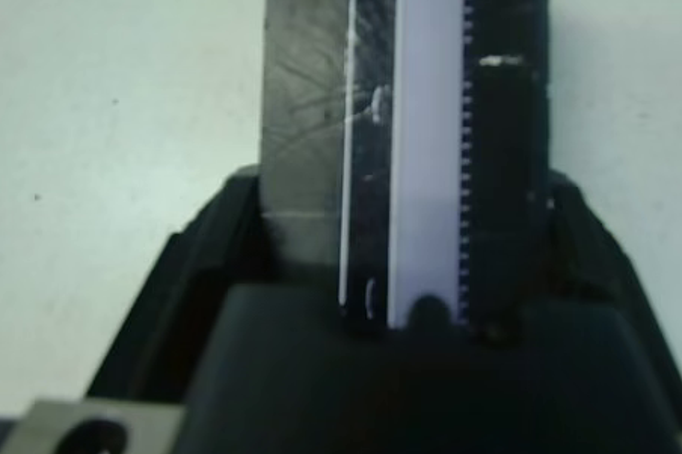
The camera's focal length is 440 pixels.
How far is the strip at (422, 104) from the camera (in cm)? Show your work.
True size ≈ 1.4 cm
Endpoints: (393, 104), (463, 105)
Apparent size = √((463 - 393)² + (105 - 104)²) = 70 px
Depth = focal length · true size / apparent size = 440 · 1.4 / 70 = 8.8 cm
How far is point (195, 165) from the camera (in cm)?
11.1
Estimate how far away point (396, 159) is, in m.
0.086
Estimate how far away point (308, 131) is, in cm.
8.7
